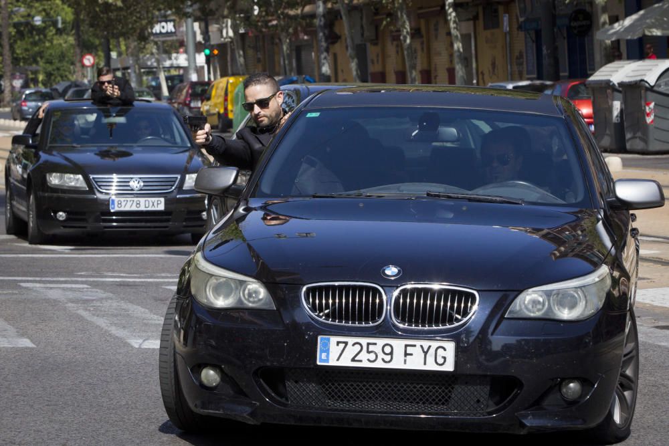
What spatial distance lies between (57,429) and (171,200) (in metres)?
7.87

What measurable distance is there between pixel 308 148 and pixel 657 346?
2677mm

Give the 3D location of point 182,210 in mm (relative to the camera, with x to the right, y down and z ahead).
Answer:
(-1490, -118, 13328)

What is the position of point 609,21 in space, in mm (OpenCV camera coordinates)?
(8181, -6004, 40469)

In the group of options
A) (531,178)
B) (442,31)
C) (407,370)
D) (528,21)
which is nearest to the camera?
(407,370)

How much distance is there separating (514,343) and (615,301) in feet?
1.66

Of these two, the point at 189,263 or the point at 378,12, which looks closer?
the point at 189,263

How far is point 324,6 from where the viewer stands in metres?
47.8

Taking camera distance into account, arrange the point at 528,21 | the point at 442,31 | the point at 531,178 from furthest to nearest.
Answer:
the point at 442,31 → the point at 528,21 → the point at 531,178

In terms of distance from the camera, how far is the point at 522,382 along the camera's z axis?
4660 mm

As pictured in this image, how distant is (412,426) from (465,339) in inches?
14.4

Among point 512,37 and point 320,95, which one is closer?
point 320,95

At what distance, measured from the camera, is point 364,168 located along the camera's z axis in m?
6.00

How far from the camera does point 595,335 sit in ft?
15.5

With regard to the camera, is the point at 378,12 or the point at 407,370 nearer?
the point at 407,370

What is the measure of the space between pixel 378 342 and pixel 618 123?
880 inches

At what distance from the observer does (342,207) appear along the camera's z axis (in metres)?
5.54

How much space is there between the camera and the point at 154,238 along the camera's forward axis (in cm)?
1478

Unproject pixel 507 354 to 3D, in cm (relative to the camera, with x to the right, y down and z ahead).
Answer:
(59, 45, 462)

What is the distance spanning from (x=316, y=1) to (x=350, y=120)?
136ft

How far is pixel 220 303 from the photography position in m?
4.88

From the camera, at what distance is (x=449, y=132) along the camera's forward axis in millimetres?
6121

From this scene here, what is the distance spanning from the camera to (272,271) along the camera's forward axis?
4.84 metres
